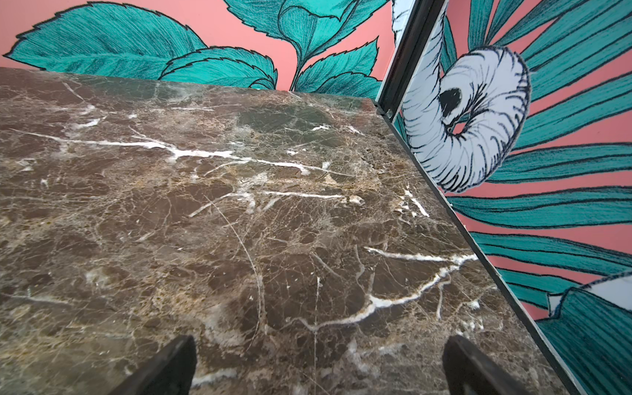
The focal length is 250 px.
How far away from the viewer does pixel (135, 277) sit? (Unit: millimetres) 172 mm
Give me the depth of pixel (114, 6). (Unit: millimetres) 318 mm
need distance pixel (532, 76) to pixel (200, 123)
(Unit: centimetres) 36.4 cm
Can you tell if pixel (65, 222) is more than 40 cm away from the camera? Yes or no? no
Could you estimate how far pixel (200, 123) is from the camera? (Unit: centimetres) 29.7 cm
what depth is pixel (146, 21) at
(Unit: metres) 0.334 m
